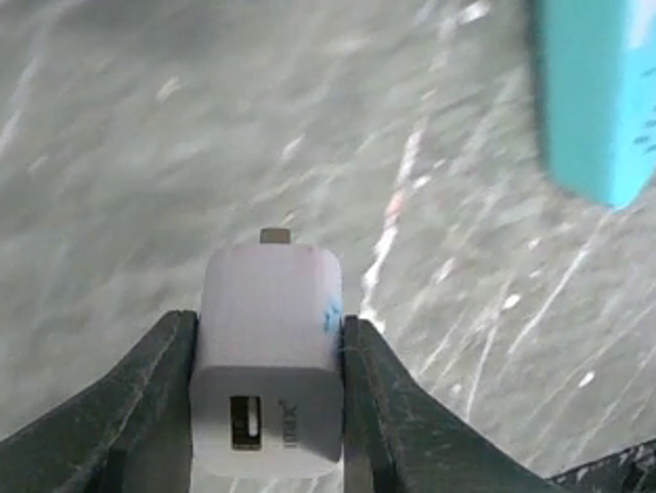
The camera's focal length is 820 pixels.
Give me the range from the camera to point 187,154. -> Approx. 22.9 centimetres.
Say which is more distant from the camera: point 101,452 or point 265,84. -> Point 265,84.
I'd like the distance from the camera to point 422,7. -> Approx. 24.8 centimetres.
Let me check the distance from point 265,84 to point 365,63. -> Approx. 3.4 centimetres.
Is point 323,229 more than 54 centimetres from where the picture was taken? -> No.
